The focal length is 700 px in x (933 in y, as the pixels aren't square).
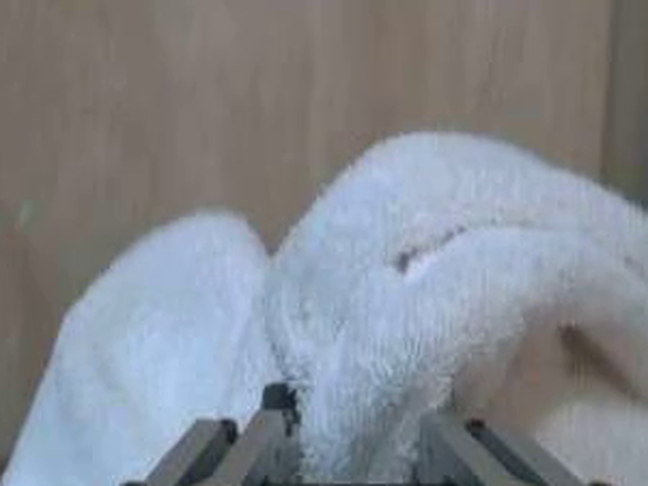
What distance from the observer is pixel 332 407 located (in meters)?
0.17

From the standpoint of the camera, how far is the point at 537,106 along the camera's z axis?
41.3cm

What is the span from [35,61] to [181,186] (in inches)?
3.48

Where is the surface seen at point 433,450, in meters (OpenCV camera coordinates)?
(0.025, 0.035, 0.162)

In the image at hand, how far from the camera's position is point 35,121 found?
34.7 centimetres

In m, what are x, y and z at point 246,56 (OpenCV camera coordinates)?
(-0.041, -0.074, 0.361)

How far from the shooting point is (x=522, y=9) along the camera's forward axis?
38.9 cm

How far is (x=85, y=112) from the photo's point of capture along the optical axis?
1.153 feet

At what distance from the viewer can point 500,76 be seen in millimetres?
400

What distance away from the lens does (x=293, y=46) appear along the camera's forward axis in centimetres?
36.6

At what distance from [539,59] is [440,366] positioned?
0.903 ft

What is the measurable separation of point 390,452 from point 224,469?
4.6 centimetres

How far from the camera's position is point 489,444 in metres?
0.16

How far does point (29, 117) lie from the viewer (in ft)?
1.13

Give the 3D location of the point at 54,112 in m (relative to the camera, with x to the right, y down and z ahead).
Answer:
(-0.137, -0.050, 0.348)

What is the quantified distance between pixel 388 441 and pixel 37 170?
0.26 metres

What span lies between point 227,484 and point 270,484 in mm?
16
